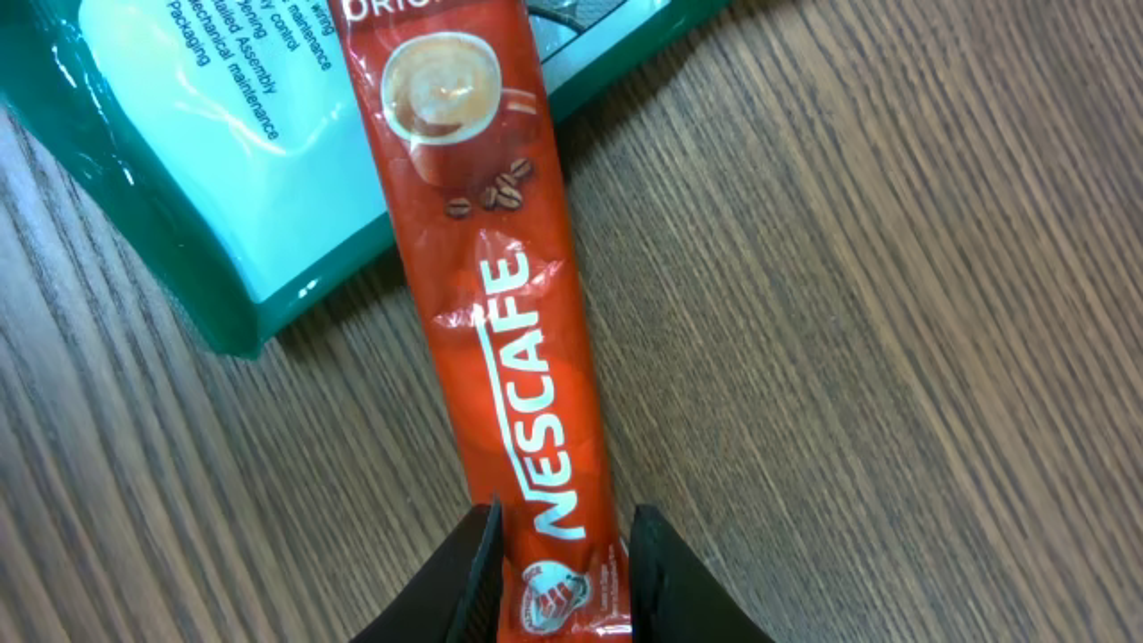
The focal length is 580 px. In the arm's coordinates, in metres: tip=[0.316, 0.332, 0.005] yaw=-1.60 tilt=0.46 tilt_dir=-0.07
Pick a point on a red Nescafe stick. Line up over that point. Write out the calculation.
Red Nescafe stick: pixel (492, 306)
Spot straight below the gripper: (564, 532)
Gap right in the image ≈ -0.011 m
Gap up in the image ≈ 0.037 m
Image right, in the arm's axes = (cos(yaw), sin(yaw)) = (cos(-1.60), sin(-1.60)) = (-0.029, -1.000)
Image up, in the arm's axes = (-sin(yaw), cos(yaw)) = (1.000, -0.029)
Move = gap right × image right + gap up × image up = -0.011 × (-0.029, -1.000) + 0.037 × (1.000, -0.029) = (0.037, 0.010) m
Target = tip + move = (0.316, 0.332) + (0.037, 0.010) = (0.353, 0.342) m
Length of the move = √(0.037² + 0.010²) = 0.038 m
Already lined up (within 0.02 m)? 0.038 ≥ 0.02, so no
